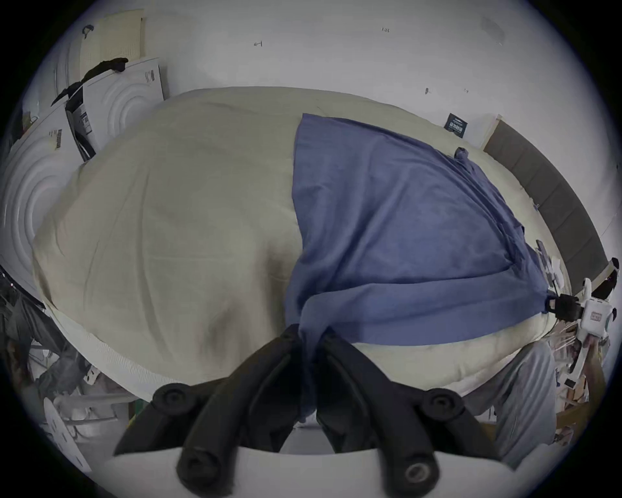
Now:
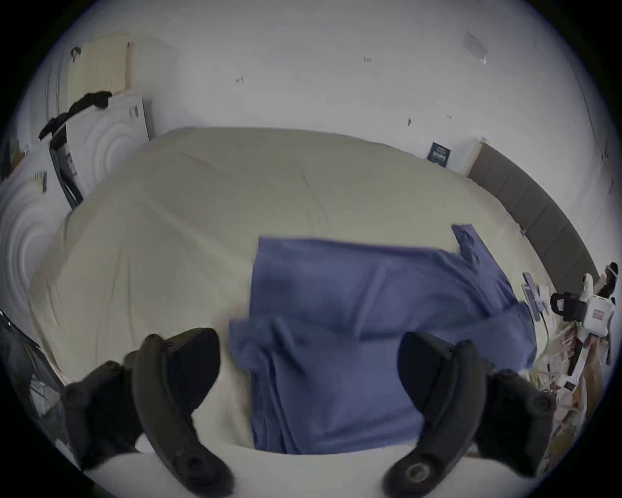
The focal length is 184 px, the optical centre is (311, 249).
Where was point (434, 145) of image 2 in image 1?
[451, 116]
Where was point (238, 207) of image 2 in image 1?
[263, 129]
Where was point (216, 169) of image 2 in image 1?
[239, 108]
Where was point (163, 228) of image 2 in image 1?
[186, 145]
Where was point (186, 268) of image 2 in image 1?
[208, 167]
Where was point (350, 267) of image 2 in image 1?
[372, 173]
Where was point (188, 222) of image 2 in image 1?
[213, 139]
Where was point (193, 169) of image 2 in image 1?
[216, 110]
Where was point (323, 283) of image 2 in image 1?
[346, 180]
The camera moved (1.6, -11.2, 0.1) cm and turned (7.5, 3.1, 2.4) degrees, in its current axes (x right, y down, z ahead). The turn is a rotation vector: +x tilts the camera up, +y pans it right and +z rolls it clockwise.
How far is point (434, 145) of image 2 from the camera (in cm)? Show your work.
In image 1: (451, 116)
Lens distortion: too large to triangulate
Depth by eye ~ 90.2 cm
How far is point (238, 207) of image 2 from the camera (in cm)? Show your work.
In image 1: (263, 129)
Lens distortion: too large to triangulate
Depth by eye ~ 32.4 cm
